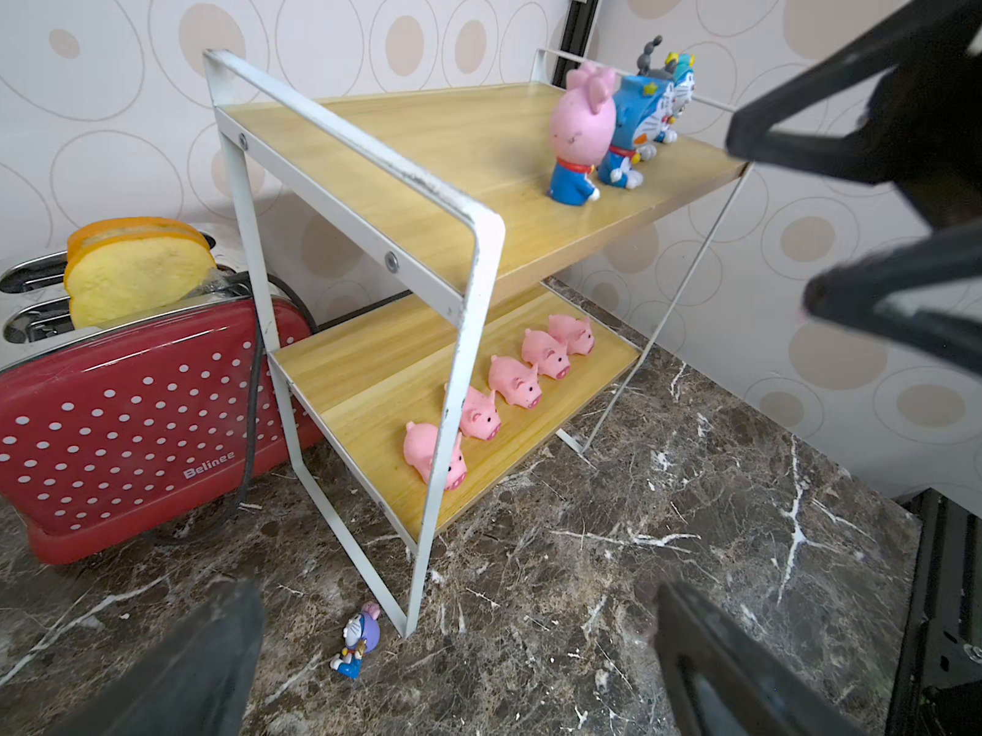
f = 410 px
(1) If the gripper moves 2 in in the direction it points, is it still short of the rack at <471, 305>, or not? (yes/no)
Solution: yes
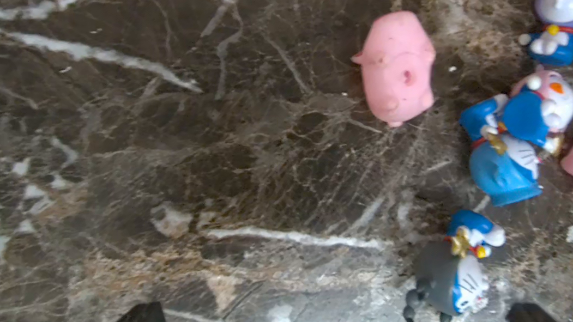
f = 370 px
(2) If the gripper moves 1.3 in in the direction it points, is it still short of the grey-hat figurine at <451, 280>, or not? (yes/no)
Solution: yes
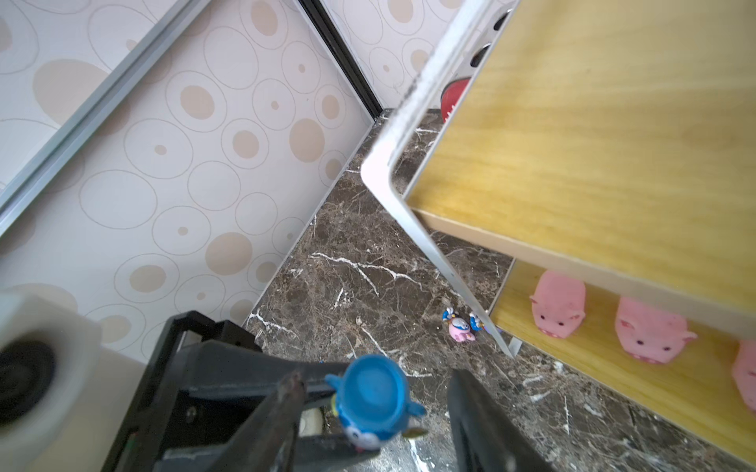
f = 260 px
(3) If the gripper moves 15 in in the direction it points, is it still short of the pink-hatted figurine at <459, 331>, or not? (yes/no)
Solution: no
